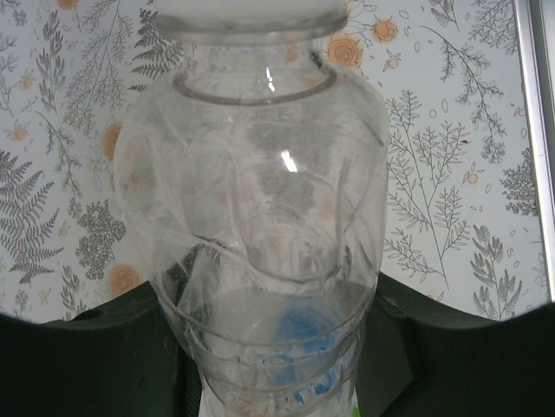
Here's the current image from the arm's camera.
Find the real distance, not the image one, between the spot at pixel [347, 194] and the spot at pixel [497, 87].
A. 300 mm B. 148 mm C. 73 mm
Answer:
B.
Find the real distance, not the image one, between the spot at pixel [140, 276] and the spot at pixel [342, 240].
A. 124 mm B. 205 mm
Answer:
B.
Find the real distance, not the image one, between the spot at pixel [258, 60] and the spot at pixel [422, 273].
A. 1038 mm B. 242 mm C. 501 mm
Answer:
B.
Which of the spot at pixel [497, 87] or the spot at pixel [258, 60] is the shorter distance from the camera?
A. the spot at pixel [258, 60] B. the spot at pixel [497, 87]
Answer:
B.
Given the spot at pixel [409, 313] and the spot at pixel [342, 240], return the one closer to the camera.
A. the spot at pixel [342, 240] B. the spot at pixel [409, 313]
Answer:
B.
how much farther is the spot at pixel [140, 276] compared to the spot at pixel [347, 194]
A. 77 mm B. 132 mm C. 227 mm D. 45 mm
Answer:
D.
